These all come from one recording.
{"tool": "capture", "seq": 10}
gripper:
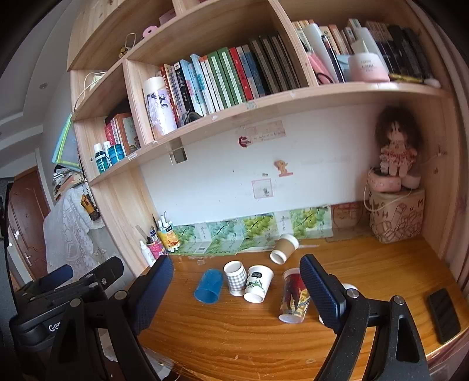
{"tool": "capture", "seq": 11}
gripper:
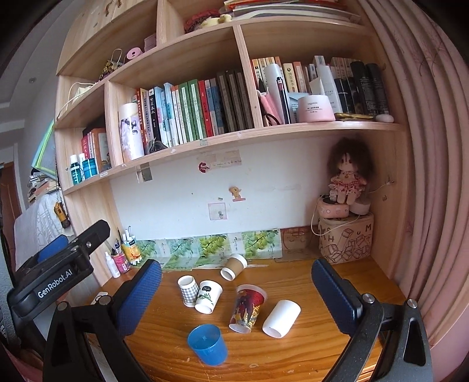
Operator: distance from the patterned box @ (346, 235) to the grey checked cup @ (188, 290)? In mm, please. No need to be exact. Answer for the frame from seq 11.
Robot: 525 millimeters.
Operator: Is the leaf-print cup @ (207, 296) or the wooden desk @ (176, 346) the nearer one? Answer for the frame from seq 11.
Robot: The wooden desk.
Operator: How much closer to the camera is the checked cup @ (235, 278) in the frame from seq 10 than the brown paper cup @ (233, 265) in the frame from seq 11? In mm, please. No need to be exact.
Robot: 146 millimeters.
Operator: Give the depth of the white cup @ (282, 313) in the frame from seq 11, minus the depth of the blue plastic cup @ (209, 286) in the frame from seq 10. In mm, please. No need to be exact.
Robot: -95 millimeters.
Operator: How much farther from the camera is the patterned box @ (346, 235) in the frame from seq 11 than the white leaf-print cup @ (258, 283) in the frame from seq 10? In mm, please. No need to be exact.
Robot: 95 millimeters.
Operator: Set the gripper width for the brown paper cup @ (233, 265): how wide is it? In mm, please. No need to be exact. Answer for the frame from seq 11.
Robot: 62 millimeters.
